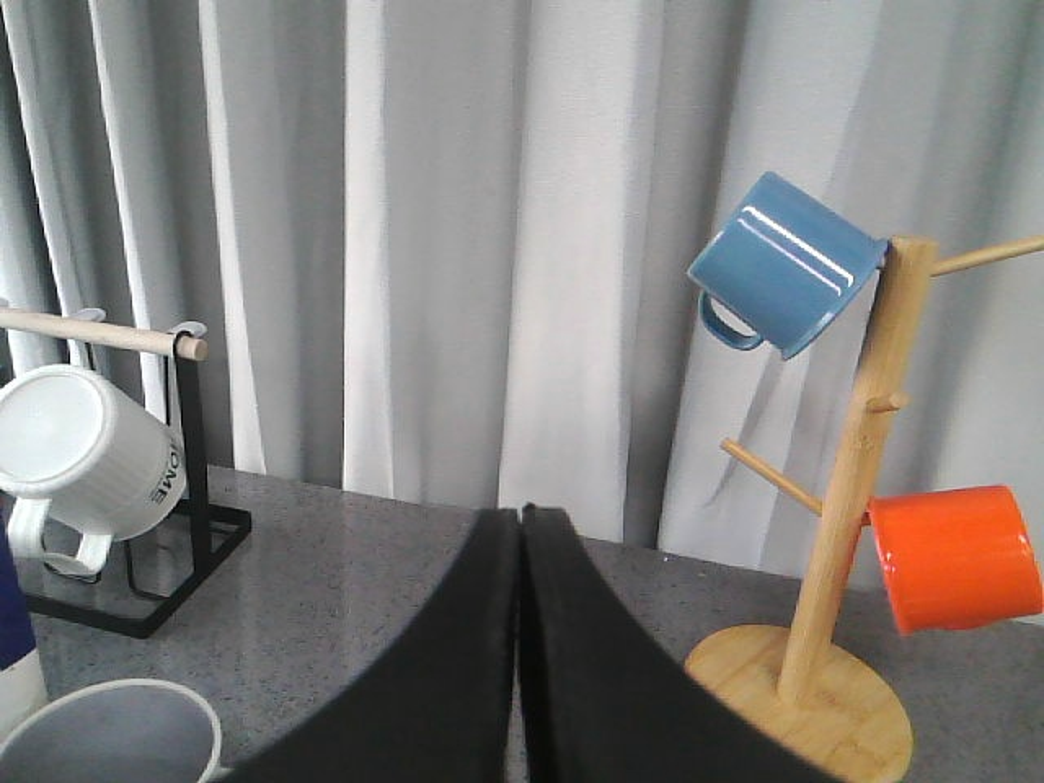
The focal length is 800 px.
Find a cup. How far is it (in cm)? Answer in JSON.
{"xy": [785, 265], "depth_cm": 37.2}
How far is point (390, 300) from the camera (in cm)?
60.3
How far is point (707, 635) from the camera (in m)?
0.544
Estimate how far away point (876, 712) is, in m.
0.475
